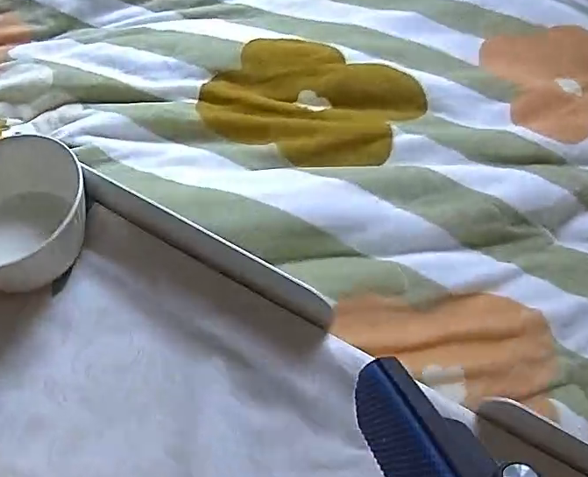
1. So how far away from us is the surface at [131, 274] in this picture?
0.316 meters
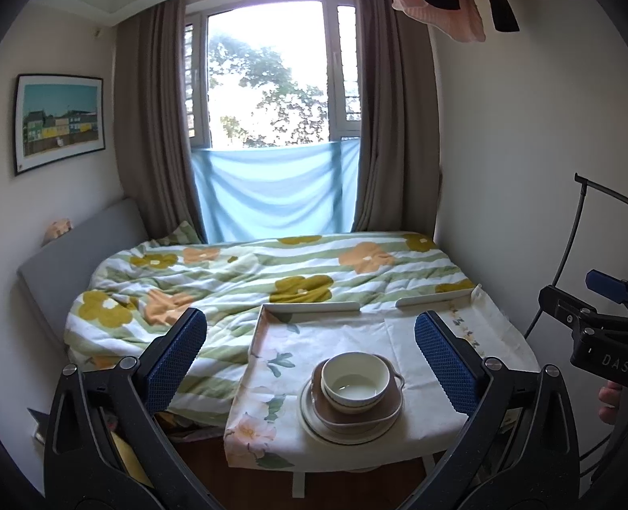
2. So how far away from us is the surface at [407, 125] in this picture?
1.285 meters
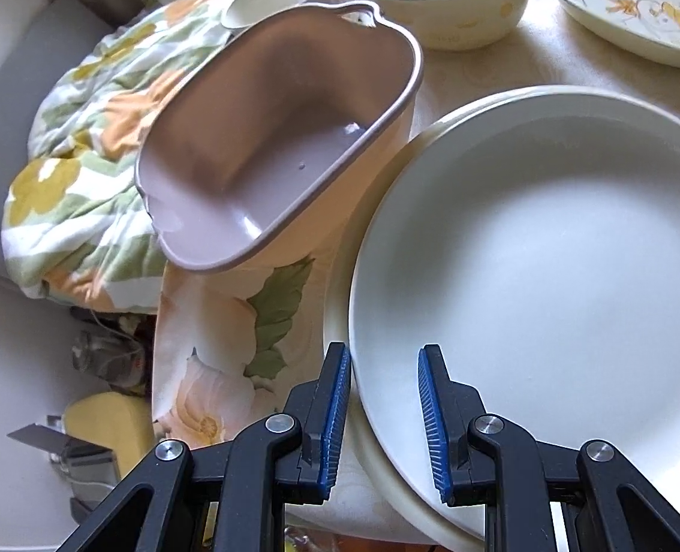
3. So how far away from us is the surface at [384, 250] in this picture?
0.134 meters
